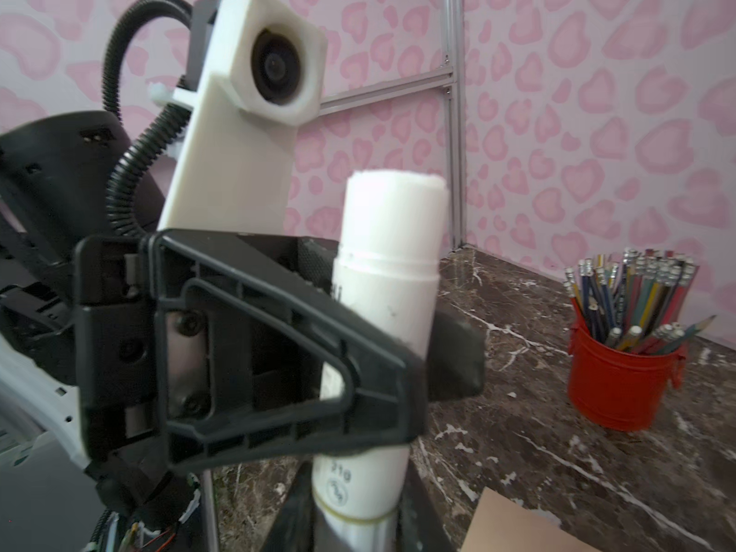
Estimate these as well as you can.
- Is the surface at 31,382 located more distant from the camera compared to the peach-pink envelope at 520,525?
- No.
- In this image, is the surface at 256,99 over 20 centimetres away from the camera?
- No.
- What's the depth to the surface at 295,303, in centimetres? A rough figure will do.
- Depth: 7 centimetres.
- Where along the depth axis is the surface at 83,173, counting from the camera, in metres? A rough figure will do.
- It's about 0.13 metres away.
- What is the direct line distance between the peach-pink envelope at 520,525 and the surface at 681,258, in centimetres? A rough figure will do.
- My estimate is 31 centimetres.
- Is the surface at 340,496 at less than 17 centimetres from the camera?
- Yes.
